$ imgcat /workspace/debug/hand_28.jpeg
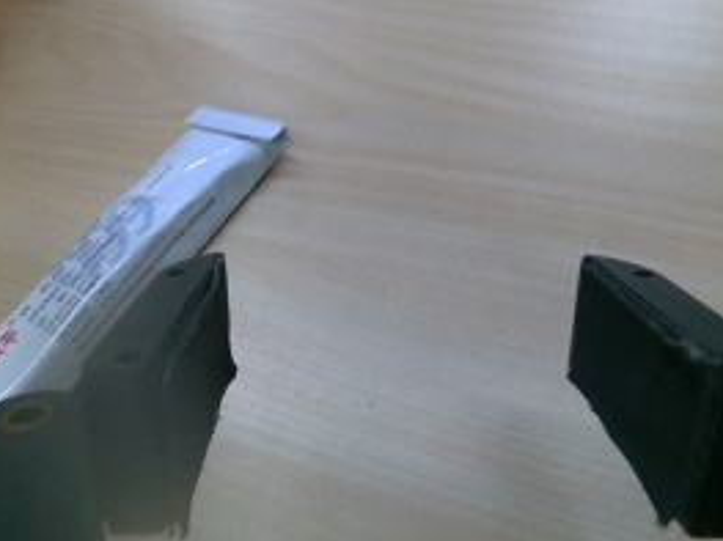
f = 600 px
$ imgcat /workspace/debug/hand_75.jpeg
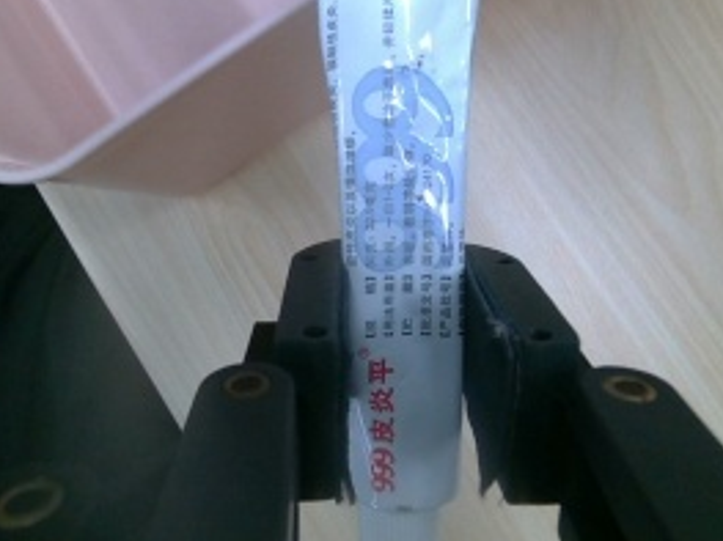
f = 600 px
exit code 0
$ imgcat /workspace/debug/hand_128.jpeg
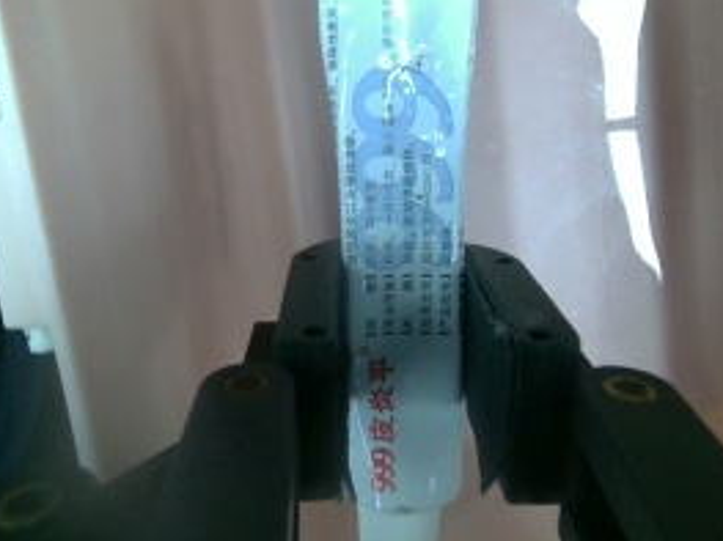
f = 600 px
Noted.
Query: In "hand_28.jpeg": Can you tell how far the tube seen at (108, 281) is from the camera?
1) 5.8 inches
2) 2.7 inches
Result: 1
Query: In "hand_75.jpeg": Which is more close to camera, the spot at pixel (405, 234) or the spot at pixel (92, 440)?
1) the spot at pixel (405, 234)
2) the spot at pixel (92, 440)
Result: 1
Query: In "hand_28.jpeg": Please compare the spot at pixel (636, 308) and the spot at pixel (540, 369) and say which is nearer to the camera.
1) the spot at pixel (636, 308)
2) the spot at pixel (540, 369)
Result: 1
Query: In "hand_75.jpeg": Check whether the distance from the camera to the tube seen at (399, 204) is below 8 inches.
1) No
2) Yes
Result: 2
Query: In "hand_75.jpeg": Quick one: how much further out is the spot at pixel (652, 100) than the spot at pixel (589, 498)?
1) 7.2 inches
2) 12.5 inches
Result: 1
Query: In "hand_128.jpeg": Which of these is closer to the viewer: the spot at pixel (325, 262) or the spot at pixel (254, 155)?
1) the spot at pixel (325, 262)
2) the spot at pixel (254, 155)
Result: 1
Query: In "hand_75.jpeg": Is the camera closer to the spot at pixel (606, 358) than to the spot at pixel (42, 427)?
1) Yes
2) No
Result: 1
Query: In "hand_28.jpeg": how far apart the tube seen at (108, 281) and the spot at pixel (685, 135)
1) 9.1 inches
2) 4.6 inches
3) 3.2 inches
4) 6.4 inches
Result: 4
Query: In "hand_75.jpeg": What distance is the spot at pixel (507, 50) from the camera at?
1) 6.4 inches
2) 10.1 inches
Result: 2
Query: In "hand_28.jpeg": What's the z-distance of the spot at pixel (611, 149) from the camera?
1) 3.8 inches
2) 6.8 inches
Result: 2
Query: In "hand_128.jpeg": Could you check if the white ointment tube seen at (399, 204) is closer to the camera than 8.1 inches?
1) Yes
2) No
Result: 1
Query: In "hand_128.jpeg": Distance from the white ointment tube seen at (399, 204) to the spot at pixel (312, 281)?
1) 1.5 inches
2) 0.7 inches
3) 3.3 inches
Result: 2
